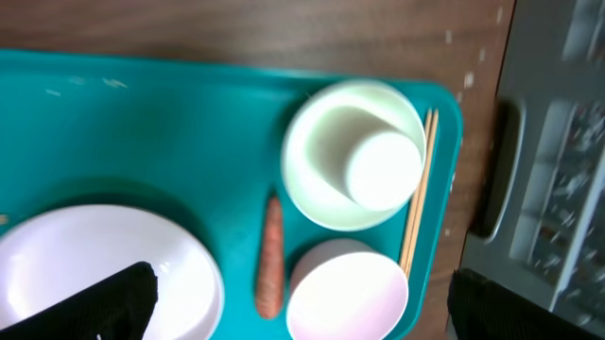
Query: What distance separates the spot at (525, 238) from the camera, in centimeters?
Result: 28.9 centimeters.
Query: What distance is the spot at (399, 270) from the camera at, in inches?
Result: 11.3 inches.
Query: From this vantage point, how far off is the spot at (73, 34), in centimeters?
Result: 21.6 centimeters.
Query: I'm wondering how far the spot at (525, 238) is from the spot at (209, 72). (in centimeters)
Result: 31.9 centimeters.
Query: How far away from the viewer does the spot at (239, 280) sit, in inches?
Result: 12.1 inches.
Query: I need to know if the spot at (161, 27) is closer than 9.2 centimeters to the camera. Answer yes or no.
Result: No.
